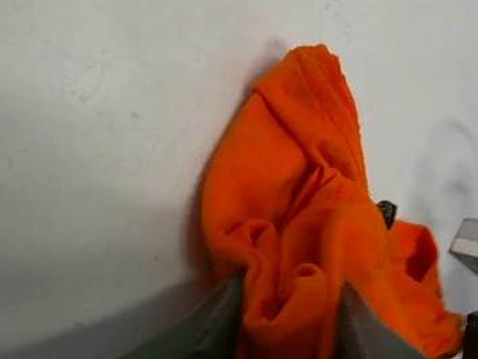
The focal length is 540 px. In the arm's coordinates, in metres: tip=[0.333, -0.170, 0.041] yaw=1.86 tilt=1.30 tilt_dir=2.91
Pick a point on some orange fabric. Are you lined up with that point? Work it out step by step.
Orange fabric: at (290, 216)
Spot straight below the gripper: (288, 289)
Error right in the picture ≈ 0.019 m
Error up in the picture ≈ 0.023 m
Picture right, in the arm's axes = (cos(yaw), sin(yaw)) = (cos(1.86), sin(1.86)) = (-0.285, 0.958)
Picture up, in the arm's axes = (-sin(yaw), cos(yaw)) = (-0.958, -0.285)
Move = error right × picture right + error up × picture up = 0.019 × (-0.285, 0.958) + 0.023 × (-0.958, -0.285) = (-0.027, 0.012) m
New position = tip + move = (0.333, -0.170) + (-0.027, 0.012) = (0.306, -0.158) m
Length of the move = √((-0.027)² + 0.012²) = 0.030 m
Lined up (within 0.02 m)? 0.030 ≥ 0.02, so no
